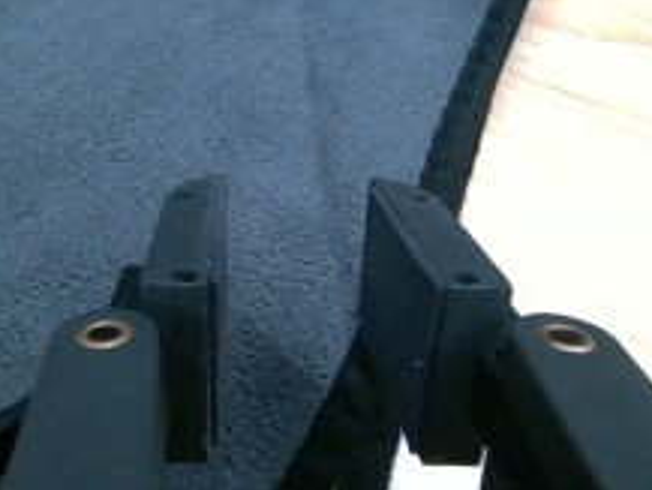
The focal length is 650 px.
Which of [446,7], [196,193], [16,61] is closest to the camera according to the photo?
[196,193]

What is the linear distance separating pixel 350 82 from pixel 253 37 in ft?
0.102

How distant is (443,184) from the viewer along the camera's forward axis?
0.538ft

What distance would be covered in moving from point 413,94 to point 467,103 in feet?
0.048

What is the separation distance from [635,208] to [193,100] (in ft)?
0.397

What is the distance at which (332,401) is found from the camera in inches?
4.53

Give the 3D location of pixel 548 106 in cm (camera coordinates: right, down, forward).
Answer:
(6.5, -4.1, 20.0)

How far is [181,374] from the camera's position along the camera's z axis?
0.255 feet

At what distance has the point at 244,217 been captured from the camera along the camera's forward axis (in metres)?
0.148

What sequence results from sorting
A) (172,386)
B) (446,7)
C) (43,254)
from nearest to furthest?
(172,386) < (43,254) < (446,7)

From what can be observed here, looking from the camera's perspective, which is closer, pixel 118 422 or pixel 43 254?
pixel 118 422

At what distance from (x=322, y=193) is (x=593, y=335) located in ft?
0.287

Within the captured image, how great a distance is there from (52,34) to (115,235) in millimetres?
78

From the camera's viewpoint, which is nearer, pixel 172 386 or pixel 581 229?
pixel 172 386

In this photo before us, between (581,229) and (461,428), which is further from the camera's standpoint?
(581,229)

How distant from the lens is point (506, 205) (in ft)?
0.577

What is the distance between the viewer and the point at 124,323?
0.072 meters

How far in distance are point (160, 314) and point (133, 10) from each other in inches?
5.33

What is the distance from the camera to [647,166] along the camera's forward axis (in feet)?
0.637

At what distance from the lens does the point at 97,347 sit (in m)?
0.067

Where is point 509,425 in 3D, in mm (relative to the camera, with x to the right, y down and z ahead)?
(19, 19, 72)

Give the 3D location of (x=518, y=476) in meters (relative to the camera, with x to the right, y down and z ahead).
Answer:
(0.019, 0.023, 0.070)

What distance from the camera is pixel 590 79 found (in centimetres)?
21.0
